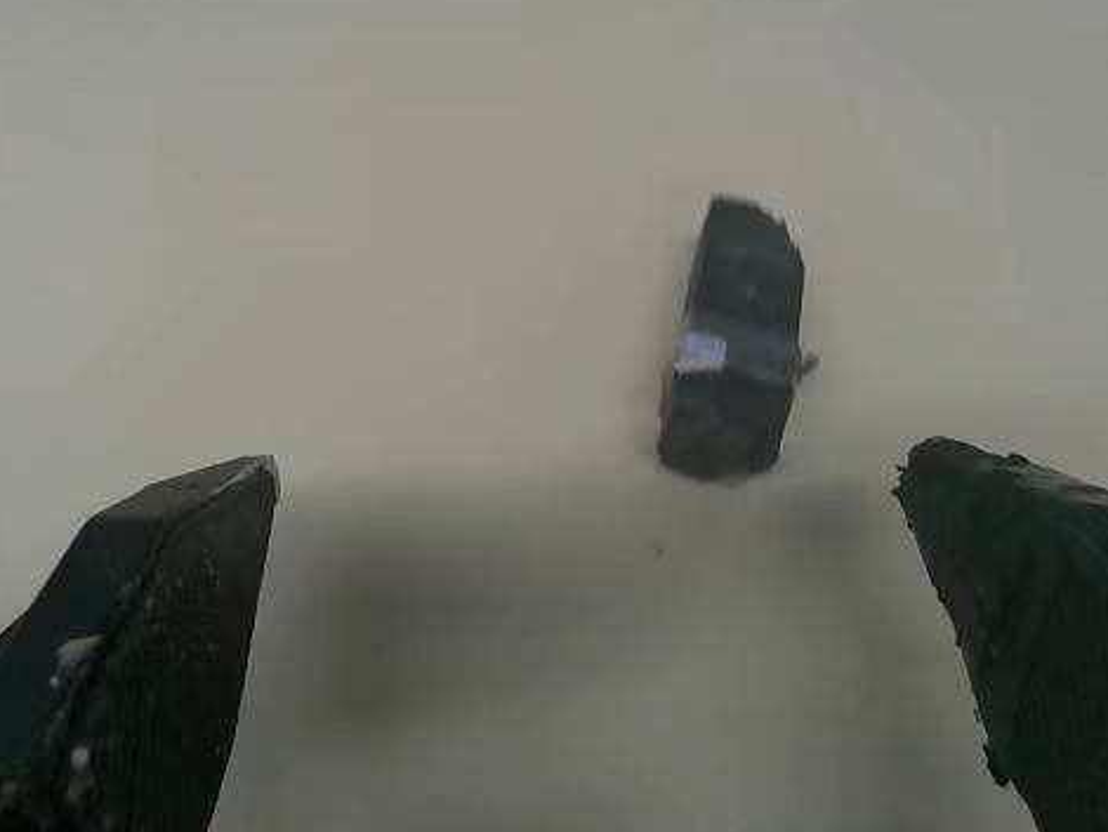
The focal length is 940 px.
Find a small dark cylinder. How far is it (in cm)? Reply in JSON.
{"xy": [731, 335], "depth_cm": 12.6}
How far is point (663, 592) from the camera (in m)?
0.12
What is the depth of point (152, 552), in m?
0.07
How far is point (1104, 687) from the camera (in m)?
0.07
